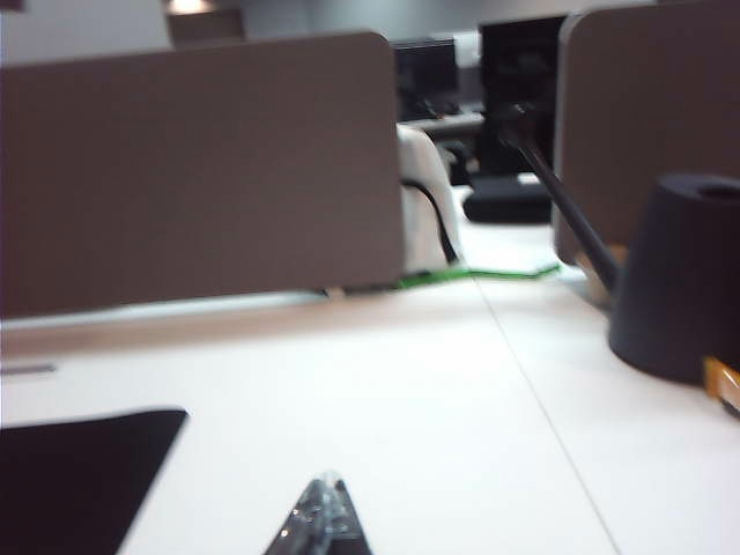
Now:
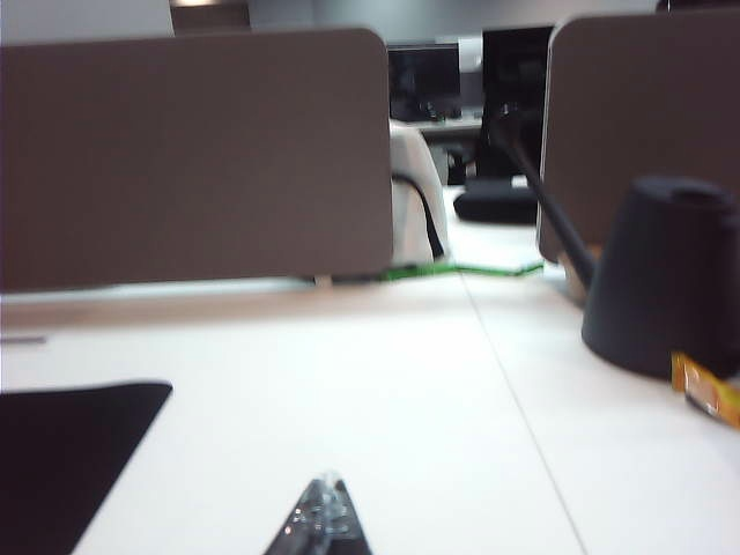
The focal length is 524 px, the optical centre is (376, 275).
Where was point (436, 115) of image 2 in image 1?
[435, 112]
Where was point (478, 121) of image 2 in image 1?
[477, 117]
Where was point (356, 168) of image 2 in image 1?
[365, 176]
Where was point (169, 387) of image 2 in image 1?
[183, 413]
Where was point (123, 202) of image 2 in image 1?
[128, 221]
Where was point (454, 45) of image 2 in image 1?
[450, 41]
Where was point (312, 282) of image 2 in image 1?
[324, 295]
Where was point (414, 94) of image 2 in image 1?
[412, 92]
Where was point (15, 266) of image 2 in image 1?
[21, 290]
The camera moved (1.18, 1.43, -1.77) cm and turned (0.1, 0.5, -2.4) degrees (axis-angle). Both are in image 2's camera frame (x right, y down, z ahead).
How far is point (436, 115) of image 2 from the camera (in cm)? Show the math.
In image 1: (435, 112)
Lens distortion: small
Corrected for the turn = (435, 112) rotated by (-0.1, -0.5, 2.4) degrees = (437, 116)
Parallax in x = 437 - 436 = 1 px, too small to triangulate
Estimated depth ~ 352.6 cm
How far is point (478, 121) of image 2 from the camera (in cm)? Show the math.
In image 1: (477, 117)
Lens distortion: small
Corrected for the turn = (477, 117) rotated by (-0.1, -0.5, 2.4) degrees = (479, 123)
Parallax in y = 123 - 121 = 2 px, too small to triangulate
Estimated depth ~ 332.8 cm
